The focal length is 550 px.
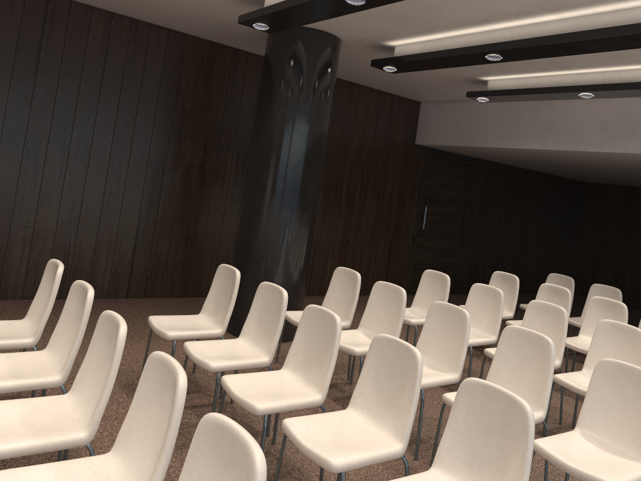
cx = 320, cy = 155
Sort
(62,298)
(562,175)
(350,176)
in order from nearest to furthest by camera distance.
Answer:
(62,298) < (350,176) < (562,175)

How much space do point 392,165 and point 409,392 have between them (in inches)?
242

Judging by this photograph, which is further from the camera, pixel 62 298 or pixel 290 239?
pixel 62 298

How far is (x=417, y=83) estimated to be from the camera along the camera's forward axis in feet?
24.7

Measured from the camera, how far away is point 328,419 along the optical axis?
2742 mm

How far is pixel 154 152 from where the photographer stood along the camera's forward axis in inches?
251

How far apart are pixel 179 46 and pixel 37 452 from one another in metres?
5.03

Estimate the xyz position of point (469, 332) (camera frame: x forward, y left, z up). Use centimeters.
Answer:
(377, -102, -121)

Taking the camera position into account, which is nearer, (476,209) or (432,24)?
(432,24)

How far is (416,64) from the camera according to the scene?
543 centimetres

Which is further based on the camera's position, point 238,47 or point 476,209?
point 476,209

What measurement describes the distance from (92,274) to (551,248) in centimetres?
921

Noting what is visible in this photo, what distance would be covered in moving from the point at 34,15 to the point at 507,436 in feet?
18.4

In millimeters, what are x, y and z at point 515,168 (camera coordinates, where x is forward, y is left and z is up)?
(10619, -3774, -253)

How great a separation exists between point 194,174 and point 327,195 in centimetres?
207

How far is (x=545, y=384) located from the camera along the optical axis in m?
3.29

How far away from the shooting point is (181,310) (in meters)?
6.08

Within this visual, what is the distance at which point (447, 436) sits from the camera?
2.39m

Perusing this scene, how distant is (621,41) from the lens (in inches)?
153

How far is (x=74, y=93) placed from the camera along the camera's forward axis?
583 cm

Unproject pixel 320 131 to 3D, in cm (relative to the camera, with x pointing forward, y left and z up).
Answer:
(562, 0, 24)

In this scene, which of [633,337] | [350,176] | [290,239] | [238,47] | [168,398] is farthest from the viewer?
[350,176]

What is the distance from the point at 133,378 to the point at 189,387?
1.39 feet
